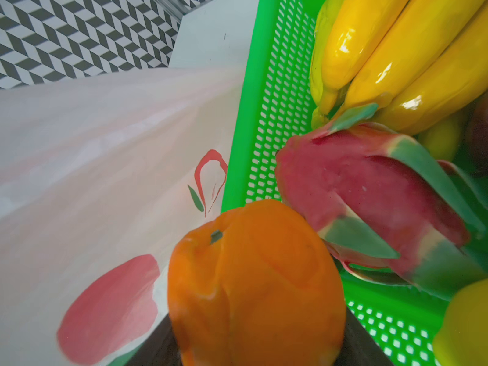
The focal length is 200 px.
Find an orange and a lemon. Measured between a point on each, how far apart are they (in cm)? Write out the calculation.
Orange: pixel (255, 278), depth ≈ 6.9 cm
Lemon: pixel (486, 319), depth ≈ 8.1 cm
Difference in the image plane ≈ 9.5 cm
Depth difference = 8.1 − 6.9 = 1.2 cm
Total distance = √(difference in the image plane² + depth difference²) = √(9.5² + 1.2²) = 9.6 cm
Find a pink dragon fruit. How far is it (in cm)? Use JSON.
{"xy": [363, 189], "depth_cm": 11.8}
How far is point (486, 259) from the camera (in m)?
0.105
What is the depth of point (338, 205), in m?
0.121
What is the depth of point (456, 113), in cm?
14.2
